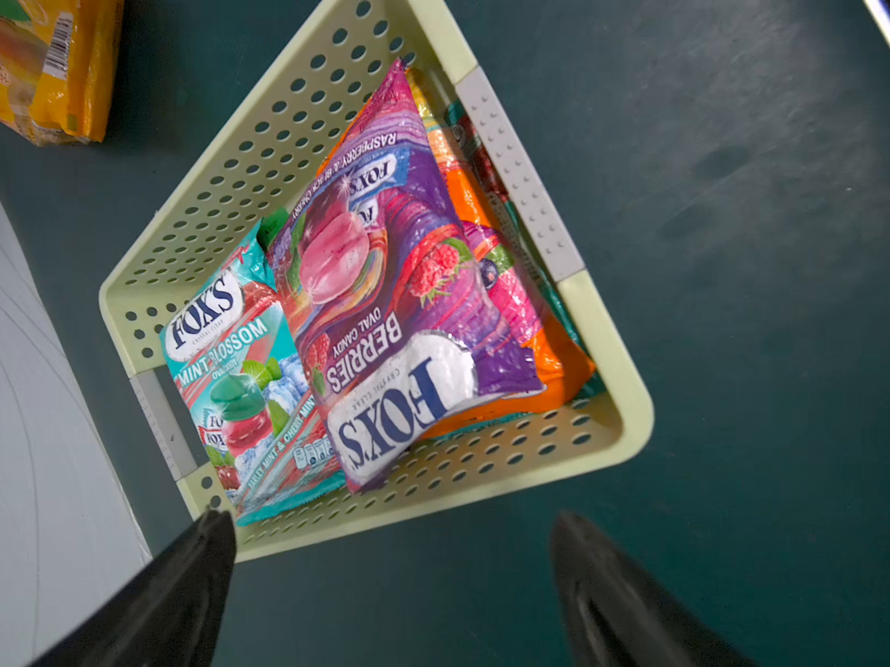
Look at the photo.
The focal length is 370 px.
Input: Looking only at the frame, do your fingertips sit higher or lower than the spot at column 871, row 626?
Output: higher
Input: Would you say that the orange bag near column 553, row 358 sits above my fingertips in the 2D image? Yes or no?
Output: yes
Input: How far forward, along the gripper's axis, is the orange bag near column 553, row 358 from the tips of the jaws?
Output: 0.082 meters
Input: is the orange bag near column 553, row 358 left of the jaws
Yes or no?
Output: no
